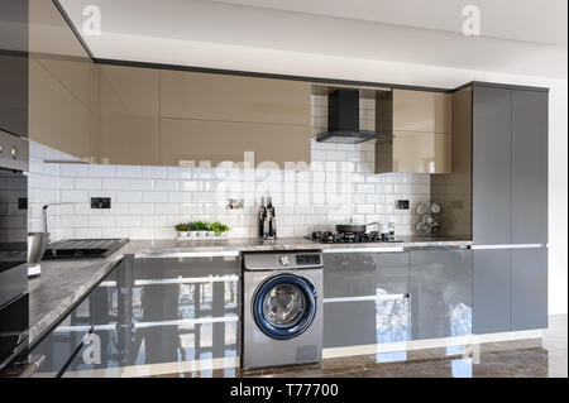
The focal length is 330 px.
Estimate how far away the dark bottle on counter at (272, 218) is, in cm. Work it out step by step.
Edges: (271, 198), (272, 237)
True size ≈ 37.6 cm
Apparent size = √((272 − 271)² + (237 − 198)²) = 39 px
Distance from the camera = focal length × true size / apparent size = 330 × 37.6 / 39 = 318.2 cm
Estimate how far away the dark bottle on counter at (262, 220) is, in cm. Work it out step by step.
Edges: (262, 197), (262, 237)
True size ≈ 38.8 cm
Apparent size = 237 − 197 = 40 px
Distance from the camera = focal length × true size / apparent size = 330 × 38.8 / 40 = 320.1 cm
